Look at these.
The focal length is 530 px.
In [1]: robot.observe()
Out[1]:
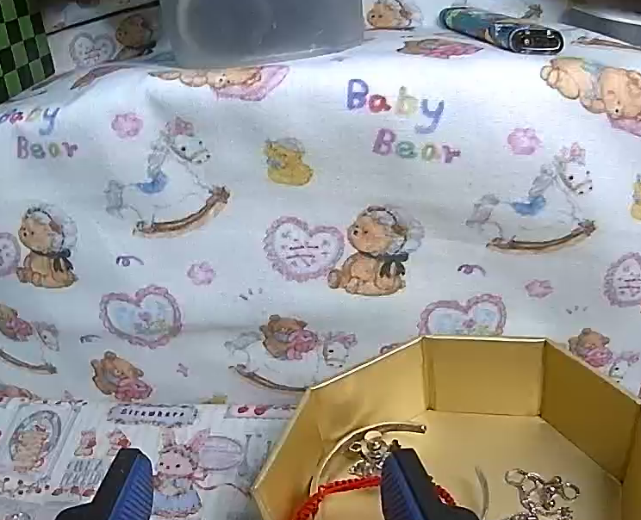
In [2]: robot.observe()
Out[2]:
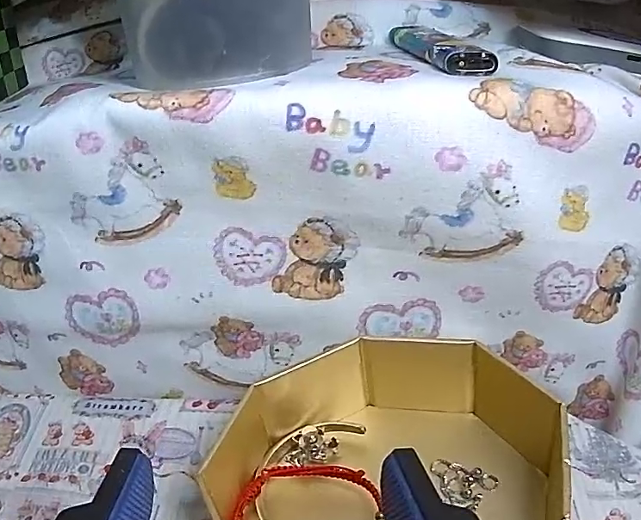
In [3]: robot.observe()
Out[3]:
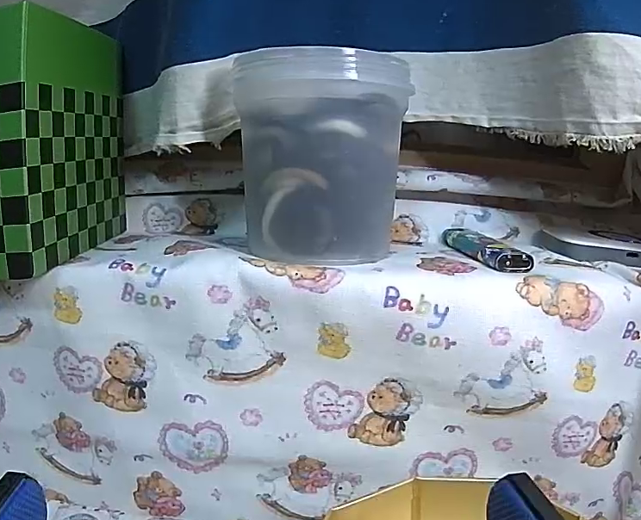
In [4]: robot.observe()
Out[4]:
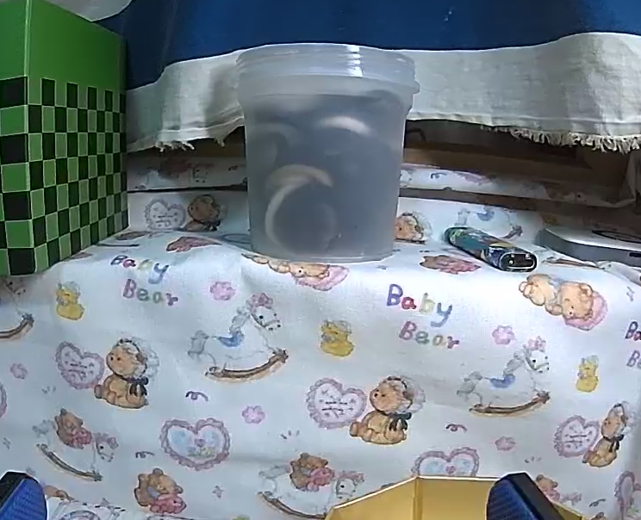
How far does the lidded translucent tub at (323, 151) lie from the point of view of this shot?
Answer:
24.5 cm
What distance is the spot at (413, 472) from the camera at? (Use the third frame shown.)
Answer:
25.7 cm
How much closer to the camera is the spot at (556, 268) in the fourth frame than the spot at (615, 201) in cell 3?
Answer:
9.6 cm
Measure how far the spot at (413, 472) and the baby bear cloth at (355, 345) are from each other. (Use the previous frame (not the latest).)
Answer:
7.9 cm
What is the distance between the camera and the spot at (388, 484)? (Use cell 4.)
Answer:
25.8 cm
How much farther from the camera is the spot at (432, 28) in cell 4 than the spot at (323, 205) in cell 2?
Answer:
10.9 cm
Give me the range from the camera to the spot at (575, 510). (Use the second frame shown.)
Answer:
18.4 cm
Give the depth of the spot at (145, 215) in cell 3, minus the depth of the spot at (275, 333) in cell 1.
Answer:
13.3 cm
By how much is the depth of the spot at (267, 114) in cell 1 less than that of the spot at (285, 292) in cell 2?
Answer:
5.2 cm
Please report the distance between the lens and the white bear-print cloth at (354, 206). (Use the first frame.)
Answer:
18.4 cm
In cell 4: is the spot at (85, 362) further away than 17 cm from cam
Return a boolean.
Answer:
true
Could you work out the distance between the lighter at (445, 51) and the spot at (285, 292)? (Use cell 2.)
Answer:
11.7 cm
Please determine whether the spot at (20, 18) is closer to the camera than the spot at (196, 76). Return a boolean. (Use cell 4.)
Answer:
true
